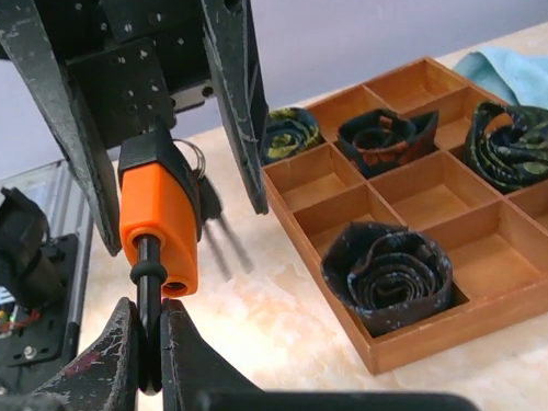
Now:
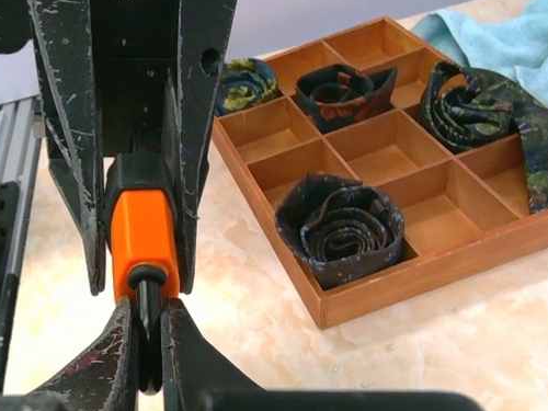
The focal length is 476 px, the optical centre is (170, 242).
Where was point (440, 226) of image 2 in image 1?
[493, 267]
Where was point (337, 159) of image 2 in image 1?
[382, 204]
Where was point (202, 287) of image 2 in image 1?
[252, 332]
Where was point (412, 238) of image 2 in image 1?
[463, 282]
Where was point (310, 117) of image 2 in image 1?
[354, 163]
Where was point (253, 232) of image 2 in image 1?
[302, 278]
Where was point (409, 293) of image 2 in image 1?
[463, 337]
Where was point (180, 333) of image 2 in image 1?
on the gripper
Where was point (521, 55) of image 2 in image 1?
out of view
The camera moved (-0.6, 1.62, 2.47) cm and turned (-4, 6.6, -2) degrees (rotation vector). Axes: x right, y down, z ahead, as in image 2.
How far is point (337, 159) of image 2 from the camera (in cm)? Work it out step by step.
Match in image 1: (382, 204)
Lens distortion: small
Without the rotation = (382, 204) rotated by (4, -6.6, 2) degrees = (322, 179)
Parallax in y = 179 - 159 = 20 px
Pixels from centre = 179 - 242 = -63 px
Depth = (focal length * move down - pixels from centre * move ahead) / parallax = (476 * 1.62 - (-63) * 2.47) / 20 = (771.12 - (-155.61)) / 20 = 926.73 / 20 = 46.3 cm
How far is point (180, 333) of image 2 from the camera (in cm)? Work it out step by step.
Match in image 1: it moves with the camera, so can't triangulate
Depth by eye ≈ 11.0 cm
